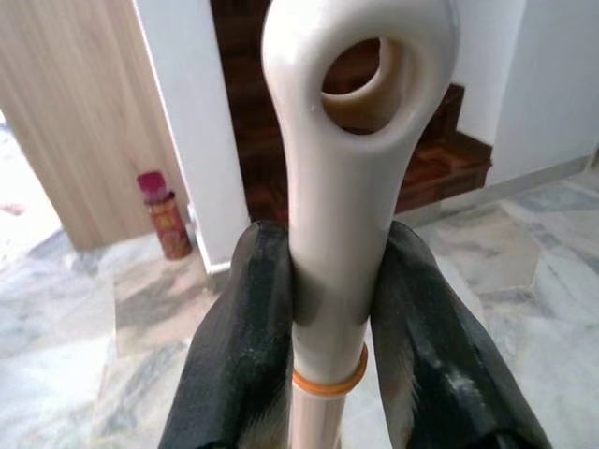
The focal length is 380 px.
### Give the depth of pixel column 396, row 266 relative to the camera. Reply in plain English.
Pixel column 396, row 266 sits about 7.9 cm away.

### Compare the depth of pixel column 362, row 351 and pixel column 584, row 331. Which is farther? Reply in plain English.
My answer is pixel column 584, row 331.

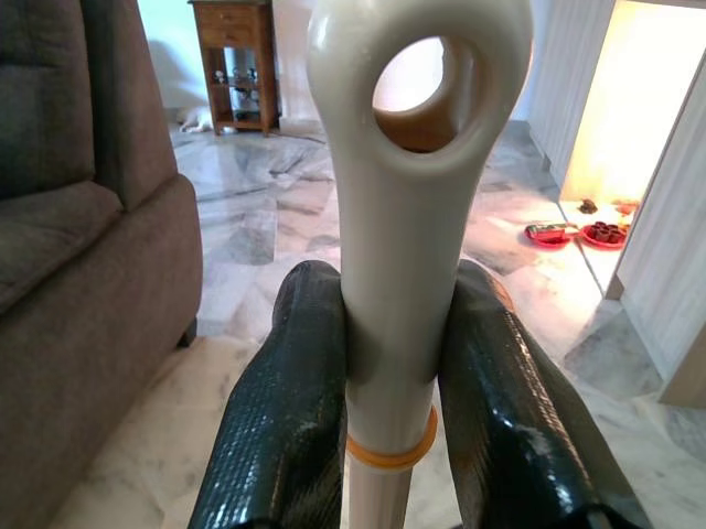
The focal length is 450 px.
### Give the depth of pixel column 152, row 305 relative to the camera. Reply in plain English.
Pixel column 152, row 305 sits about 87.6 cm away.

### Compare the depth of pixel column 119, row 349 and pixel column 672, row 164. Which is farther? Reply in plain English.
My answer is pixel column 672, row 164.

